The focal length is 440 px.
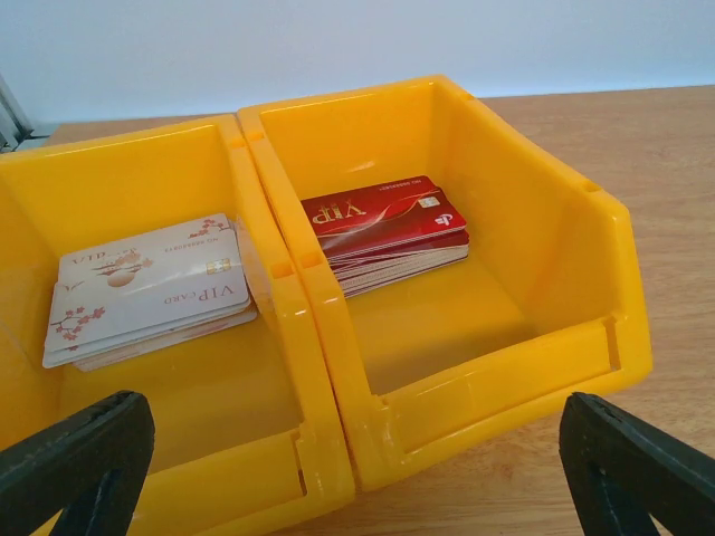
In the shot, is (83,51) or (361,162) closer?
(361,162)

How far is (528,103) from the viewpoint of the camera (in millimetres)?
391

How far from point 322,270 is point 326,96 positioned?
13.3cm

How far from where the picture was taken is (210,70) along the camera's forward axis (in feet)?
1.304

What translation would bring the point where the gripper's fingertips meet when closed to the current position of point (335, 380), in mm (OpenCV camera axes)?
(-6, 1, 35)

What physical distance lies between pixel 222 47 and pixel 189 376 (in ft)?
1.015

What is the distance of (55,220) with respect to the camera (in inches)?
8.38

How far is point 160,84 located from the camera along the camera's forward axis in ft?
1.323

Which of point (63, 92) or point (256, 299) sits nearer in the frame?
point (256, 299)

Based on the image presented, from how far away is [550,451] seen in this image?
171 millimetres

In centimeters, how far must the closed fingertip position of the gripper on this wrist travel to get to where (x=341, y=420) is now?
4.1

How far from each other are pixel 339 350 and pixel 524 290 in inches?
4.69

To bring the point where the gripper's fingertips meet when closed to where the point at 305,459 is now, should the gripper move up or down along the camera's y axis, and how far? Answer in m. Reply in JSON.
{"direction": "down", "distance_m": 0.025}

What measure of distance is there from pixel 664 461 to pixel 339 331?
83 millimetres

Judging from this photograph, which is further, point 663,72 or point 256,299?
point 663,72

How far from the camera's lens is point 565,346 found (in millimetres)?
155

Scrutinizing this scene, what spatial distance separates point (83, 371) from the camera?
19.7 cm

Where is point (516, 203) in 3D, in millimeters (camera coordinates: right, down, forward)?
(75, -28, 200)

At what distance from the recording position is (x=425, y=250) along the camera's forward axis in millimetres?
228

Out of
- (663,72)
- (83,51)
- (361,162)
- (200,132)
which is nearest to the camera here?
(200,132)

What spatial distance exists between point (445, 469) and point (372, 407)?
0.057 metres

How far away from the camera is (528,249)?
20.1cm

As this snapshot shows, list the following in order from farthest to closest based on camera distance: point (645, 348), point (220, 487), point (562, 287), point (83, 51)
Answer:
point (83, 51) > point (562, 287) > point (645, 348) > point (220, 487)

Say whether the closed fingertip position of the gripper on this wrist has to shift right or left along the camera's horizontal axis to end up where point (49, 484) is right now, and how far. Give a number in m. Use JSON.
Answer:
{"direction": "left", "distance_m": 0.046}

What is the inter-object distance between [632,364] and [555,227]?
60 mm

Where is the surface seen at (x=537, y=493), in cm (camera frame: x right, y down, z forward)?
(6.8, 8.5, 16.1)

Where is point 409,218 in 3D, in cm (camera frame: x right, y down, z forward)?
(3.0, -2.5, 23.6)
